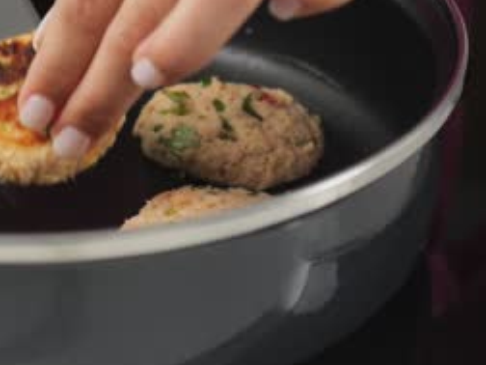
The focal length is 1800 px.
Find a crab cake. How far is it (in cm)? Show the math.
Position in the image: (230, 134)
Edge pixels: (135, 122), (323, 145)
Size in the image = √((323 - 135)² + (145 - 122)²) = 189 px
True size ≈ 6.0 cm
Depth = focal length · true size / size in the image = 1800 · 6.0 / 189 = 57.1 cm
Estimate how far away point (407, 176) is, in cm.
48.0
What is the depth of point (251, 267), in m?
0.46
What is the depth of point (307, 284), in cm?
46.9
